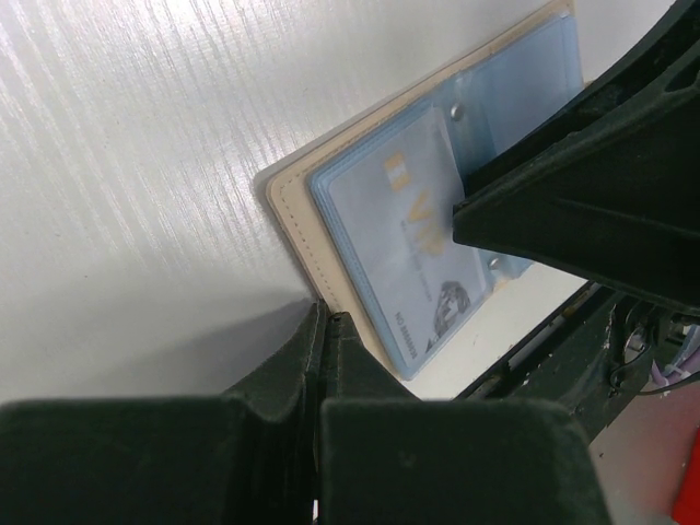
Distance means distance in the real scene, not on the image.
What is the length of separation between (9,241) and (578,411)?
336mm

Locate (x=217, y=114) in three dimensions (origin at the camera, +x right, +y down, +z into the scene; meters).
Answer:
(-0.036, -0.041, 0.114)

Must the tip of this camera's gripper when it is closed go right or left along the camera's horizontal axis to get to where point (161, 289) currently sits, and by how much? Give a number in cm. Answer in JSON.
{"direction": "left", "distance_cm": 4.7}

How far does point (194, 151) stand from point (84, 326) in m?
0.054

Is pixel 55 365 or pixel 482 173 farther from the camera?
pixel 482 173

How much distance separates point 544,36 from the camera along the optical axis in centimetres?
16.7

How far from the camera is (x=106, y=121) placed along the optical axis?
0.101m

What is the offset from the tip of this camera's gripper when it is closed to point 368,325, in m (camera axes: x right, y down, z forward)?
(0.012, 0.002, 0.008)

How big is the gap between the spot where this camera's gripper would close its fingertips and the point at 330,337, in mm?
33

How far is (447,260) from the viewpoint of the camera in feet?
0.554

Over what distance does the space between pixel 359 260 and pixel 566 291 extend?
0.533ft

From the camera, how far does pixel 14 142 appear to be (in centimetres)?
9.2

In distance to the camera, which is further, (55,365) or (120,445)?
(55,365)

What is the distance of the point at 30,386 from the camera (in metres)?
0.107

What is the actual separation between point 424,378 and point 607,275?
0.304 feet

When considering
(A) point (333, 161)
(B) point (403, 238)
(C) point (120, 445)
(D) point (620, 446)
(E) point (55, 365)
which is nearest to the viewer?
(C) point (120, 445)

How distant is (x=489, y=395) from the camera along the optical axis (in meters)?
0.248

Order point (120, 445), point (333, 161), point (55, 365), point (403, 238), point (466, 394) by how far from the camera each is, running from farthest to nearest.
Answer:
point (466, 394) → point (403, 238) → point (333, 161) → point (55, 365) → point (120, 445)

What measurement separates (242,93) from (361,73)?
4.0 centimetres

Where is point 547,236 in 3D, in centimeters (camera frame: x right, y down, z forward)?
(6.3, -1.0, 13.8)

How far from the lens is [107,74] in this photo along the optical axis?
98mm

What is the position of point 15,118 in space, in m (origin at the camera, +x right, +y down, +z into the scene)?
(-0.073, -0.032, 0.091)

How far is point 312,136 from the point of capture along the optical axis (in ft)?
0.431

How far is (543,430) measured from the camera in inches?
1.28

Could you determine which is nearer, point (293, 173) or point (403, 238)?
point (293, 173)

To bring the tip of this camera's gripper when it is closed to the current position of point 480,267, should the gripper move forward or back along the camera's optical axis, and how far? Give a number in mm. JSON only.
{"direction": "forward", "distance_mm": 34}

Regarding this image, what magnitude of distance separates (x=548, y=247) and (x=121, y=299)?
5.11 inches
